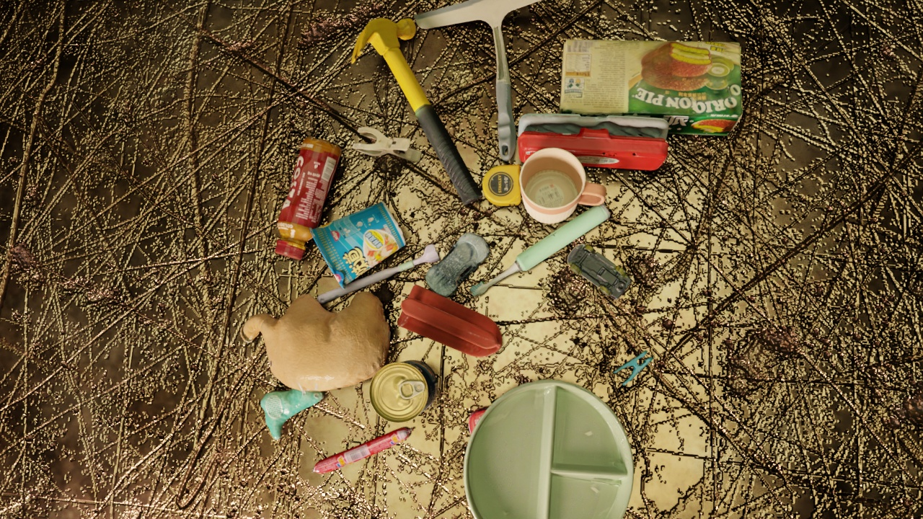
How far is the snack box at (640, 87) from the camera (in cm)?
92.0
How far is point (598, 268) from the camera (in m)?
0.894
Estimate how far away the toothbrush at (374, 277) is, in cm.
95.4
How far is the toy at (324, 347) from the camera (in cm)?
92.2
